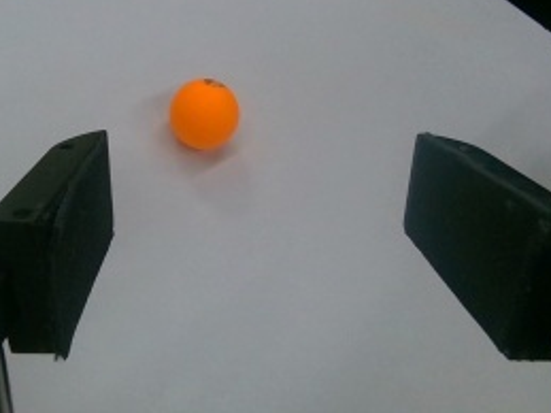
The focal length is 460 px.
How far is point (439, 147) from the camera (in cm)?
9.3
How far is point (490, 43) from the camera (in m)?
0.422
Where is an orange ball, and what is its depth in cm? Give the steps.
Pixel: (205, 111)
Endpoints: (205, 79), (205, 150)
Apparent size = 150 - 79 = 71 px
True size ~ 3.9 cm
Distance = focal length * true size / apparent size = 460 * 3.9 / 71 = 25.3 cm
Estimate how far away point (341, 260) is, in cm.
26.1
